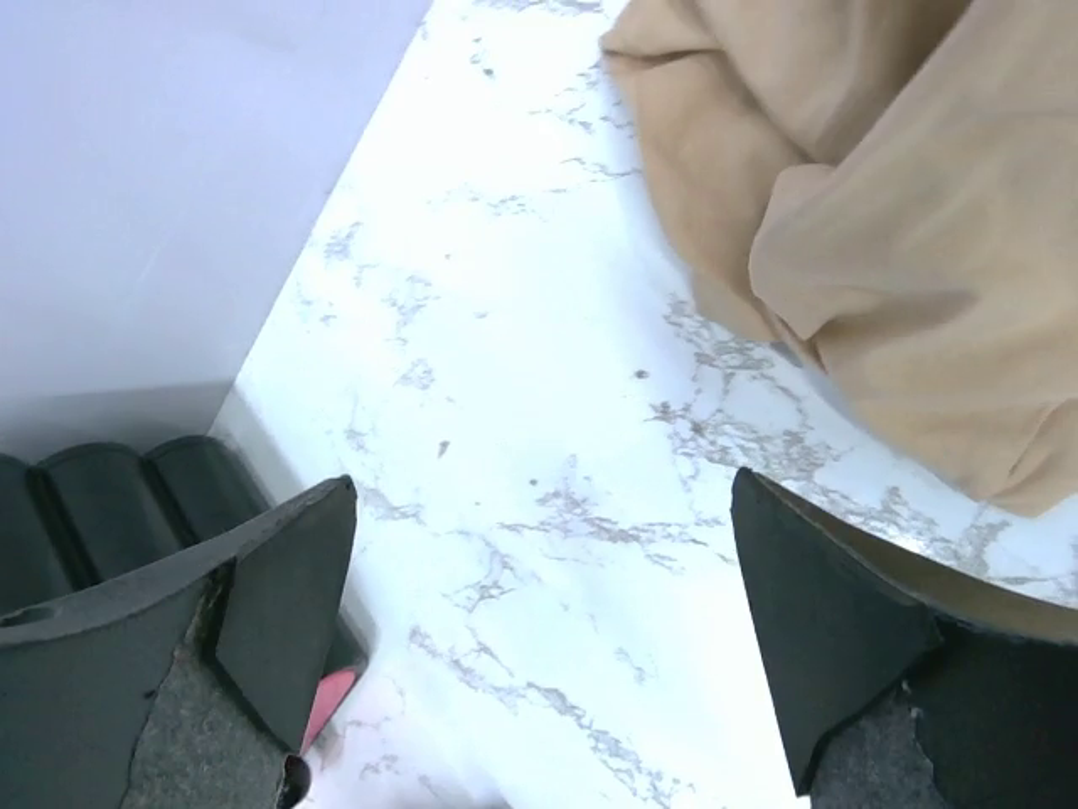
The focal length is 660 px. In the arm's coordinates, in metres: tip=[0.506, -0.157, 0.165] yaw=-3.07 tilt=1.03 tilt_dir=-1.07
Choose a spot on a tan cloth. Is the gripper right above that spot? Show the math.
Tan cloth: pixel (863, 160)
Where the gripper would land: (748, 456)
Offset right in the picture ~ 0.060 m
Offset up in the picture ~ 0.079 m
Picture right, in the arm's axes = (cos(yaw), sin(yaw)) = (cos(-3.07), sin(-3.07)) = (-0.997, -0.072)
Picture up, in the arm's axes = (-sin(yaw), cos(yaw)) = (0.072, -0.997)
Move = offset right * picture right + offset up * picture up = 0.060 * (-0.997, -0.072) + 0.079 * (0.072, -0.997) = (-0.054, -0.083) m
New position = tip + move = (0.506, -0.157) + (-0.054, -0.083) = (0.452, -0.240) m
Distance to move = sqrt((-0.054)**2 + (-0.083)**2) = 0.099 m
Lined up (within 0.02 m)? 0.099 >= 0.02, so no
